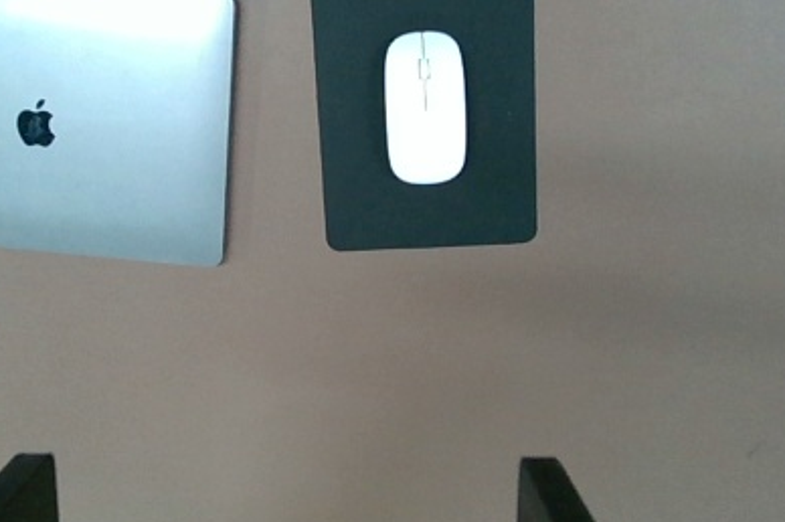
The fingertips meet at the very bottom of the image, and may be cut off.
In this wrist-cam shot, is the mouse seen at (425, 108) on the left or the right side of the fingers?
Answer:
right
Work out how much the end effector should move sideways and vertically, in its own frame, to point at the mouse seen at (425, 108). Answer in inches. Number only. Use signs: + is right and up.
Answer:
[3.0, 3.7]
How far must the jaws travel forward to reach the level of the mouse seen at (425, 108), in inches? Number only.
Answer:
16.5
